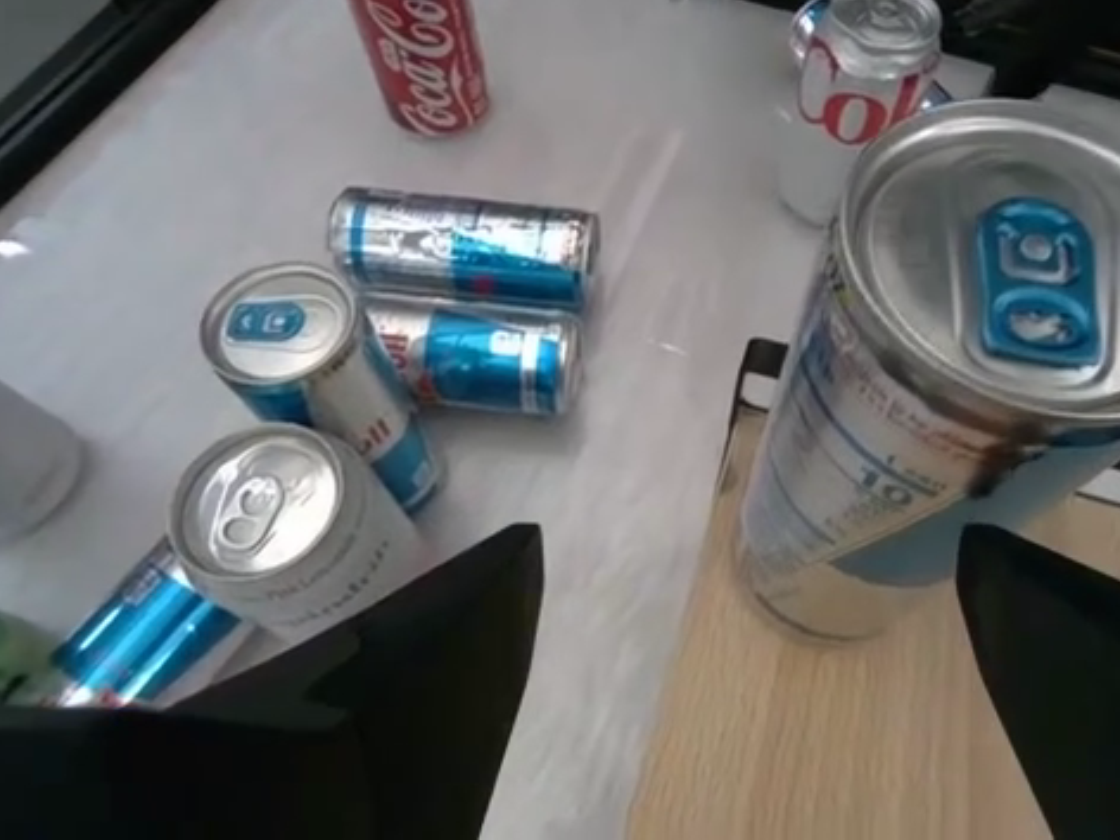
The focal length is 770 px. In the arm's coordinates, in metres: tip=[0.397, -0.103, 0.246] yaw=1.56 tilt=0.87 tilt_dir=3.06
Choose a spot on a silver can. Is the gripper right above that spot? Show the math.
Silver can: at (952, 392)
Spot straight below the gripper: (687, 689)
Error right in the picture ≈ 0.023 m
Error up in the picture ≈ 0.012 m
Picture right, in the arm's axes = (cos(yaw), sin(yaw)) = (cos(1.56), sin(1.56)) = (0.011, 1.000)
Picture up, in the arm's axes = (-sin(yaw), cos(yaw)) = (-1.000, 0.011)
Move = error right · picture right + error up · picture up = 0.023 · (0.011, 1.000) + 0.012 · (-1.000, 0.011) = (-0.012, 0.023) m
Target = tip + move = (0.397, -0.103) + (-0.012, 0.023) = (0.385, -0.080) m
Distance to move = √((-0.012)² + 0.023²) = 0.026 m
Lined up (within 0.02 m)? 0.026 ≥ 0.02, so no
